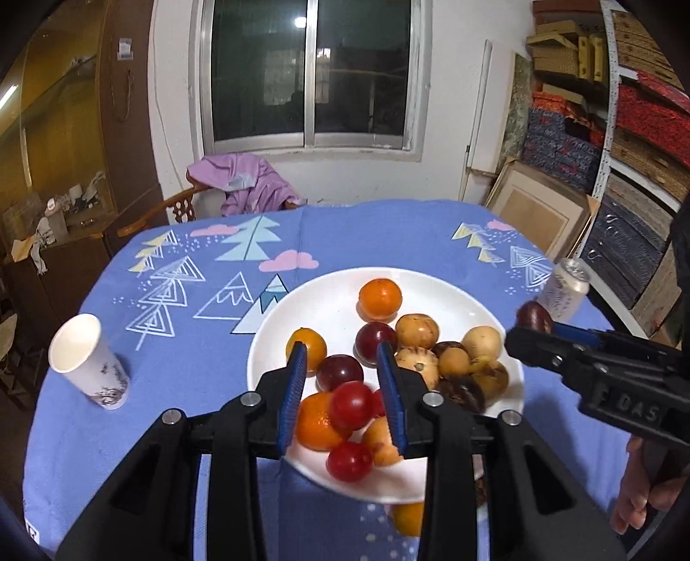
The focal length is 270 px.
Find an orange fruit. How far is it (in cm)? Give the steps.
Pixel: (379, 297)
Edges: (359, 299), (402, 299)
Apparent span = 402 - 359 = 43 px
Physical span ≈ 4.5 cm
Distance = focal length × physical span / apparent span = 270 × 4.5 / 43 = 28.3 cm
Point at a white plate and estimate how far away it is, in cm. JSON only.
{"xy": [322, 304], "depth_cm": 29.3}
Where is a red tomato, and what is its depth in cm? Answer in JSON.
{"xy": [348, 462], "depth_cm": 14.1}
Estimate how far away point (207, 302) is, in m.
0.314
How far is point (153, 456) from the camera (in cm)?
4.8
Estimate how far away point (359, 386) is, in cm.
14.8
